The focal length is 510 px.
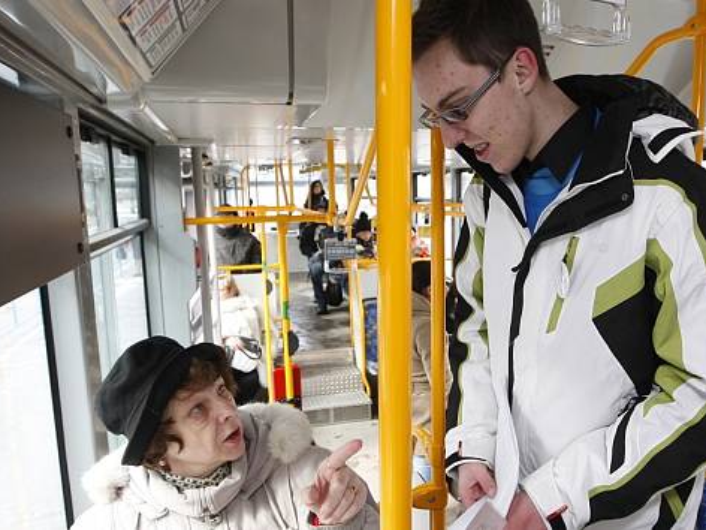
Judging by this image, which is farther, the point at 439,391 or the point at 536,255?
the point at 439,391

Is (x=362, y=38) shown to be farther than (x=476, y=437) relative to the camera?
Yes

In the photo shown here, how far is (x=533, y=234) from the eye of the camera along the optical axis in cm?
99

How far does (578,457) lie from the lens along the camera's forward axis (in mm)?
909

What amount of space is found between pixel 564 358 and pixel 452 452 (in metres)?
0.37

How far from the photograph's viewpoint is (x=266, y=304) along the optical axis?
526cm

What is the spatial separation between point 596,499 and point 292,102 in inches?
46.6

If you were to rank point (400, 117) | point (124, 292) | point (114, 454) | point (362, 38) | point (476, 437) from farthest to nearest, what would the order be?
point (124, 292) → point (362, 38) → point (114, 454) → point (476, 437) → point (400, 117)

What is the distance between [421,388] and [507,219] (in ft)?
8.18

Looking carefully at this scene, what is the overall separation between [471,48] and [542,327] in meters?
0.52

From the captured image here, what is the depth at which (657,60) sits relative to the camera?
2.51 meters

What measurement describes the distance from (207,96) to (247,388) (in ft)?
9.58

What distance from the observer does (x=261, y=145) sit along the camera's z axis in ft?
12.9

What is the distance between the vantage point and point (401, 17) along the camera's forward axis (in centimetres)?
51

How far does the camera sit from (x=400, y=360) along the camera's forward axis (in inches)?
22.1

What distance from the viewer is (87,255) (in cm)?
121

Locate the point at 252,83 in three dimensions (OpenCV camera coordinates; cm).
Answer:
(-26, -48, 135)

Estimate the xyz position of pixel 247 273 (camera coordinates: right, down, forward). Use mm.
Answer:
(-1342, 105, 6587)

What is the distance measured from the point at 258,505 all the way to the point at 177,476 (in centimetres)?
24

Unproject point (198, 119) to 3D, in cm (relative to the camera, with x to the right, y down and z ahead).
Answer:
(-58, -55, 194)

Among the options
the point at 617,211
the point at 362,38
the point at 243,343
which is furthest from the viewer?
the point at 243,343

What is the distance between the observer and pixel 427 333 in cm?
318

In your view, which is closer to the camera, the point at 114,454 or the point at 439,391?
the point at 439,391
